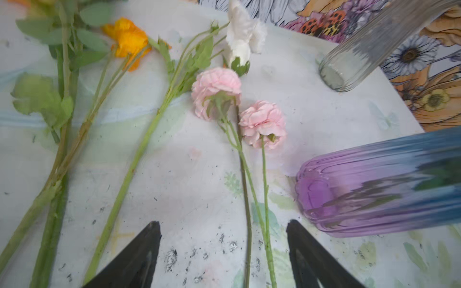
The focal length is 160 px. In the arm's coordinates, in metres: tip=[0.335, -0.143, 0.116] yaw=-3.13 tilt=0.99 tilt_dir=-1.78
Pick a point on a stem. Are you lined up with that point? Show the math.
Stem: pixel (248, 253)
Going straight down, the gripper lands at: (193, 231)
Error right in the image ≈ 0.068 m
Error up in the image ≈ -0.023 m
Image right, in the arm's axes = (cos(yaw), sin(yaw)) = (cos(-3.13), sin(-3.13)) = (-1.000, -0.012)
Image up, in the arm's axes = (-sin(yaw), cos(yaw)) = (0.012, -1.000)
Move = error right · image right + error up · image up = 0.068 · (-1.000, -0.012) + (-0.023) · (0.012, -1.000) = (-0.068, 0.022) m
New position = tip + move = (0.335, -0.143) + (-0.068, 0.022) = (0.267, -0.121) m
Length of the move = √((-0.068)² + 0.022²) = 0.071 m
Lined up (within 0.02 m)? 0.071 ≥ 0.02, so no
